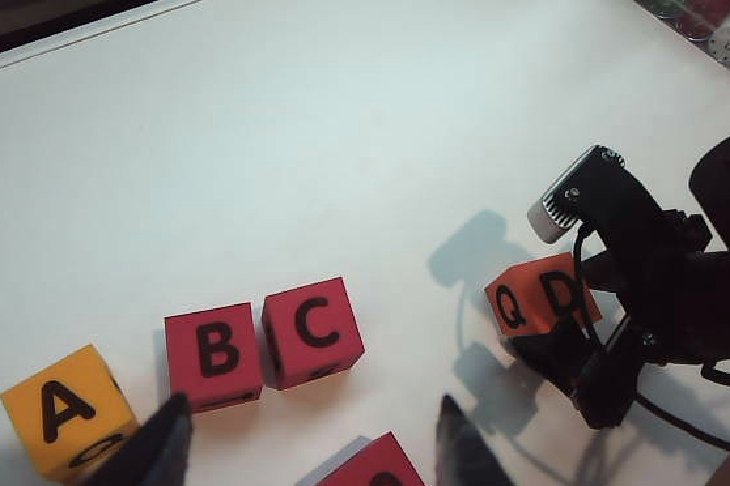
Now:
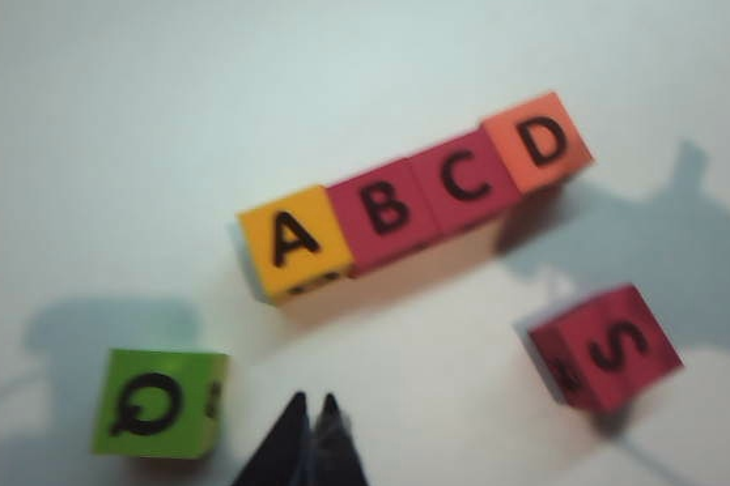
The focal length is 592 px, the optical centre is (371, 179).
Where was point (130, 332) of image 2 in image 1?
out of view
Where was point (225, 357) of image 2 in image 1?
out of view
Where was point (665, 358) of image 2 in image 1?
out of view
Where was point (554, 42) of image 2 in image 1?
[330, 195]
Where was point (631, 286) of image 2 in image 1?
[391, 437]
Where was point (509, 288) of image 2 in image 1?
[289, 444]
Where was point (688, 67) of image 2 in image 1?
[448, 211]
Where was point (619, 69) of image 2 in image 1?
[388, 217]
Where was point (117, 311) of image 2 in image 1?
out of view
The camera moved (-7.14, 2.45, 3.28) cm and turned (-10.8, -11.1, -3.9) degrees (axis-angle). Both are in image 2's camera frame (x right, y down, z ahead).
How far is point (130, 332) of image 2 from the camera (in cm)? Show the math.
In image 1: out of view, so can't triangulate
Estimated depth ≈ 35.4 cm
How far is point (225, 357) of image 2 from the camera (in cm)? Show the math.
In image 1: out of view, so can't triangulate
Estimated depth ≈ 34.1 cm
